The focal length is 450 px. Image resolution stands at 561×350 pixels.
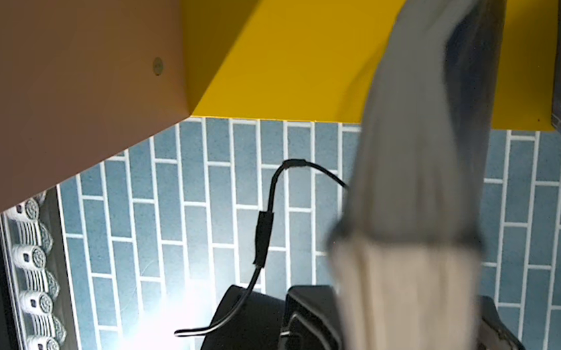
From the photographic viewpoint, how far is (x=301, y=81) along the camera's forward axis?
286mm

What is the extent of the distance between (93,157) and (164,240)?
0.559 meters

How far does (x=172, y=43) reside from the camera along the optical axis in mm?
291

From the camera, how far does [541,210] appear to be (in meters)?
0.584

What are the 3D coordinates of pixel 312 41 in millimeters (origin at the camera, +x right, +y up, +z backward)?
(21, 77, -275)

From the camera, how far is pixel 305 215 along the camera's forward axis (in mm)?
701

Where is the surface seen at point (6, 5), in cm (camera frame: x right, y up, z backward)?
(-9.7, 6.1, -19.1)

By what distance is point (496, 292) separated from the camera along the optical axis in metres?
0.644

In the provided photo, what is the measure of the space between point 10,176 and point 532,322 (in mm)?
680

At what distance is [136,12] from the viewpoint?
0.259 m

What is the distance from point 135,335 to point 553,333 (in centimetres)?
66.6

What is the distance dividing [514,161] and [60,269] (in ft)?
2.400

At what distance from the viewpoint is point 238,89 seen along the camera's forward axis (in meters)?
0.300

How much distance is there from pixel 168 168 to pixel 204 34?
470 mm

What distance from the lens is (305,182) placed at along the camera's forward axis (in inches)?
26.94

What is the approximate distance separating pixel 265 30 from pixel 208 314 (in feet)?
1.984

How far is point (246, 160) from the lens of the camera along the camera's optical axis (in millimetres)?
702

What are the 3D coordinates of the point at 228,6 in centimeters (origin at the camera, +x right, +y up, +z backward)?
(-3.0, 9.7, -28.4)
